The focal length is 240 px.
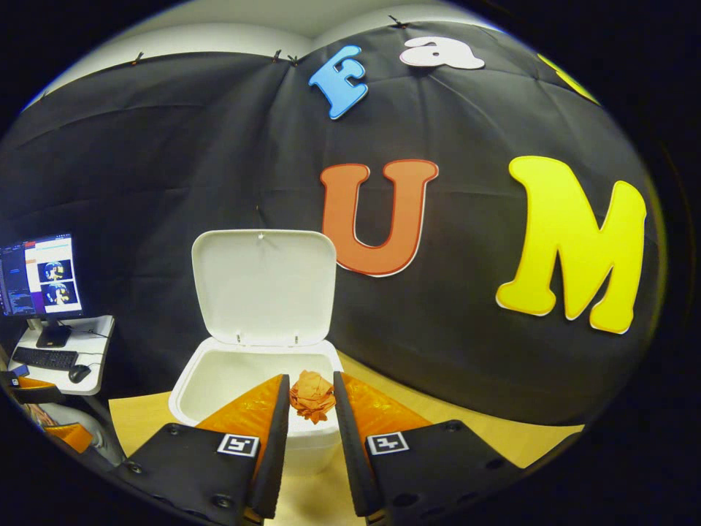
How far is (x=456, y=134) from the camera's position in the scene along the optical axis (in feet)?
1.222

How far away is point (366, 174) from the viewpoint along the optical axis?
20.58 inches

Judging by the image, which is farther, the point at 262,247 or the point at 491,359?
the point at 491,359

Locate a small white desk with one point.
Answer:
(96,347)

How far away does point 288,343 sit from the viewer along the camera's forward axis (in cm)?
33.2

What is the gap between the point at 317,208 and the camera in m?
0.646

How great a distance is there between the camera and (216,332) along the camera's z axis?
0.969 ft

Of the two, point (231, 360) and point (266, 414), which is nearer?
point (266, 414)

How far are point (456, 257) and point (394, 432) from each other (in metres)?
0.398

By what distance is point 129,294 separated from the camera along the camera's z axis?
0.640m

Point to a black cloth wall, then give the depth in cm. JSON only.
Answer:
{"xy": [150, 183], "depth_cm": 61.0}

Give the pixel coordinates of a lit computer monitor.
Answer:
(37, 275)

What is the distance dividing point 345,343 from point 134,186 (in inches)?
40.93

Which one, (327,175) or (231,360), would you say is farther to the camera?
(327,175)

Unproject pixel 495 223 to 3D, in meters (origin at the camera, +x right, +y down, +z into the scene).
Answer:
(0.262, -0.080, 0.355)

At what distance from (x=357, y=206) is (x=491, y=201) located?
1.032 ft

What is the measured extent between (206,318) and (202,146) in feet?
2.439

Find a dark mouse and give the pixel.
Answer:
(79, 373)

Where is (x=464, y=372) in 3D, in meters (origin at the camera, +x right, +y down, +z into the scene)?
(0.251, 0.250, 0.399)

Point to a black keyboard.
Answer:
[44, 359]

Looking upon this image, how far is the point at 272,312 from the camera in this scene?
0.308 meters

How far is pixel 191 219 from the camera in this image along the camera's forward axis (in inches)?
26.18
